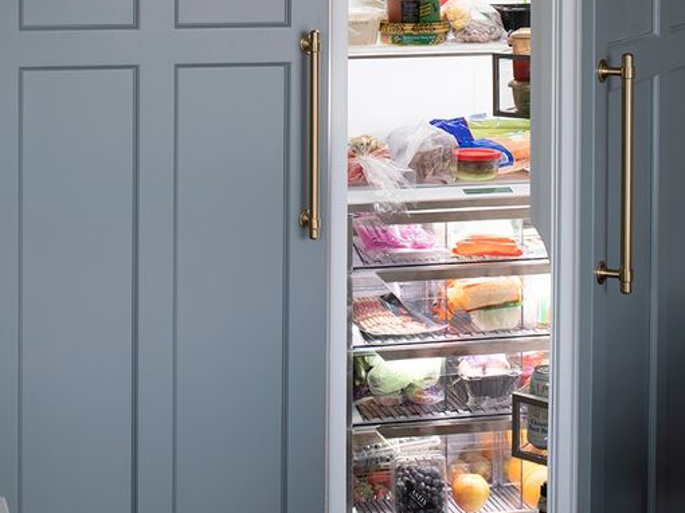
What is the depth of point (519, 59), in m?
2.934
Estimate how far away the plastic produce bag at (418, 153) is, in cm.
300.8
